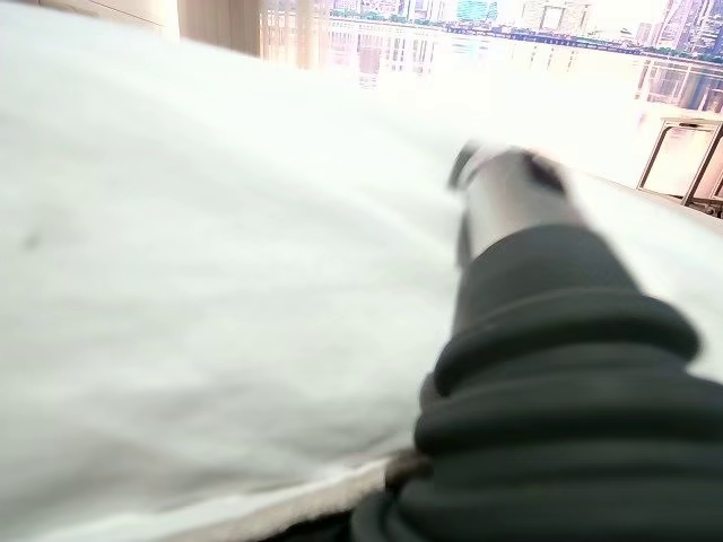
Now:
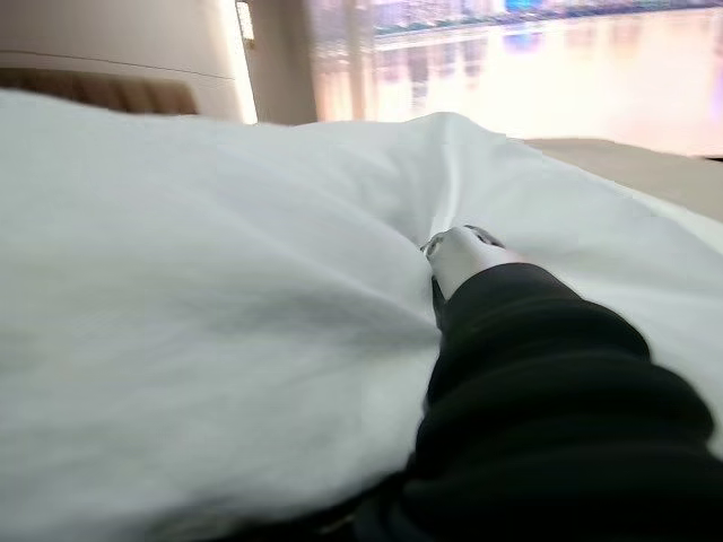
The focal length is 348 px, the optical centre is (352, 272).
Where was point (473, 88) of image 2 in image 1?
[420, 86]
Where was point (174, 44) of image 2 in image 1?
out of view
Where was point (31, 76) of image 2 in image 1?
out of view
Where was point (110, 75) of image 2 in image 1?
out of view
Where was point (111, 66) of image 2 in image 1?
out of view
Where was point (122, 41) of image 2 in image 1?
out of view
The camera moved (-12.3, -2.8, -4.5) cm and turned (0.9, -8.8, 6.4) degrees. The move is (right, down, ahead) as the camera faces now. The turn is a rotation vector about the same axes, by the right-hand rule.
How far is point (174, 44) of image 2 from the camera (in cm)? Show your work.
Match in image 1: out of view, so can't triangulate
Depth ≈ 163.7 cm
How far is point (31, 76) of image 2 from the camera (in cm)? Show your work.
Match in image 1: out of view, so can't triangulate
Depth ≈ 112.4 cm
